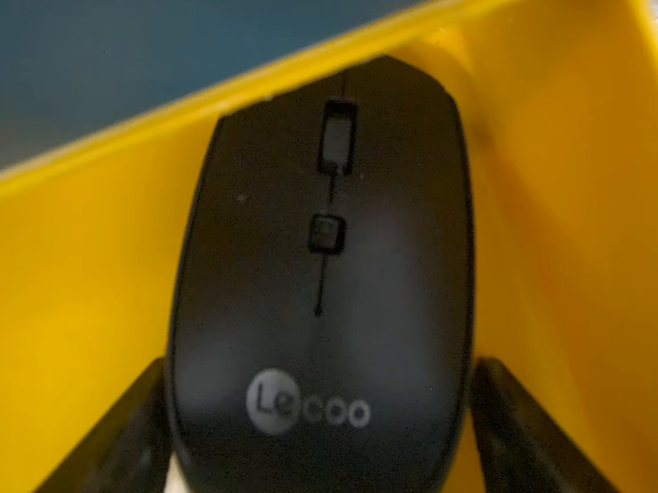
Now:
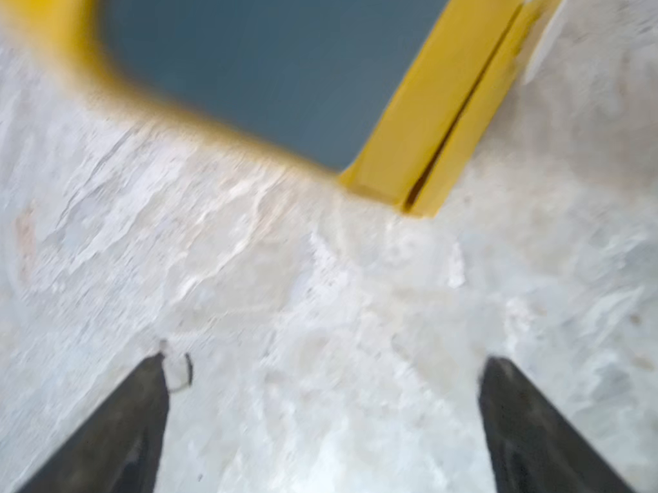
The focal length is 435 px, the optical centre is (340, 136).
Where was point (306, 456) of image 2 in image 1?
out of view
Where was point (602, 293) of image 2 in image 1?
out of view
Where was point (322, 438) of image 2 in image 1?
out of view
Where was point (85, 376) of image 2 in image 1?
out of view
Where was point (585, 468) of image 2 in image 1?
on the gripper
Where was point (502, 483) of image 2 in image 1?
on the gripper
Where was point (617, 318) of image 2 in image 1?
out of view
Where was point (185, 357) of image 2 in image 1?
out of view
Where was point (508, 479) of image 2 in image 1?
on the gripper
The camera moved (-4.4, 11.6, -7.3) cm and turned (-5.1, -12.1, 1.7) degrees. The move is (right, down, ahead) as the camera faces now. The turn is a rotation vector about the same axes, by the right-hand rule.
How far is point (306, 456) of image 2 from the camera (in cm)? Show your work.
Match in image 1: out of view, so can't triangulate
Depth ≈ 23.7 cm
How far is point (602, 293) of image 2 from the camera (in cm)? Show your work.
Match in image 1: out of view, so can't triangulate
Depth ≈ 20.7 cm
